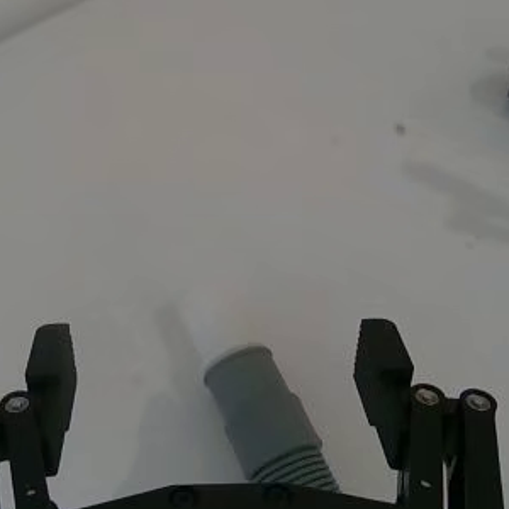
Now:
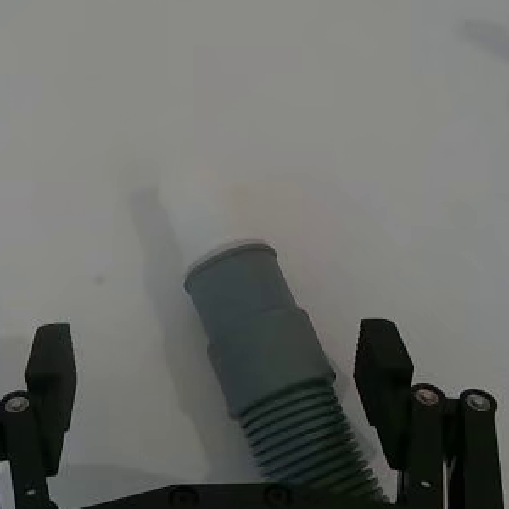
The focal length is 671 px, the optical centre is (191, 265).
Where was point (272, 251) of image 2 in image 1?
[269, 352]
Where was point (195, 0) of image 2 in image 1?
[193, 159]
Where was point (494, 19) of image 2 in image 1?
[426, 160]
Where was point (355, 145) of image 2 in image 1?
[325, 265]
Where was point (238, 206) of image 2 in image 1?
[237, 318]
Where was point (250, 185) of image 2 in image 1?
[245, 302]
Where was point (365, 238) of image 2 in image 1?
[338, 337]
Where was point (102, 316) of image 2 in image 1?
[137, 411]
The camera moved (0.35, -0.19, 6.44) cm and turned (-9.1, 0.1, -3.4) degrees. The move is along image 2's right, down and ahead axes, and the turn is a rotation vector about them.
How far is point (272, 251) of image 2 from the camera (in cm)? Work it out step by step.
Same point in image 1: (269, 352)
Lens distortion: small
Without the rotation = (269, 352) rotated by (9.1, -0.1, 3.4) degrees = (265, 249)
Disparity in x = 265 - 272 = -7 px, too small to triangulate
Depth by eye ≈ 19.1 cm
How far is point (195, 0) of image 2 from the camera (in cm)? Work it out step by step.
Same point in image 1: (193, 159)
Lens distortion: small
Without the rotation = (193, 159) rotated by (9.1, -0.1, 3.4) degrees = (202, 46)
Disparity in y = 46 - 0 = 46 px
Pixels from centre = 46 - 265 = -219 px
Depth = (focal length × move down - pixels from centre × move ahead) / disparity = (671 × (-0.19) - (-219) × 6.44) / 46 = (-127.49 - (-1410.36)) / 46 = 1282.87 / 46 = 27.9 cm
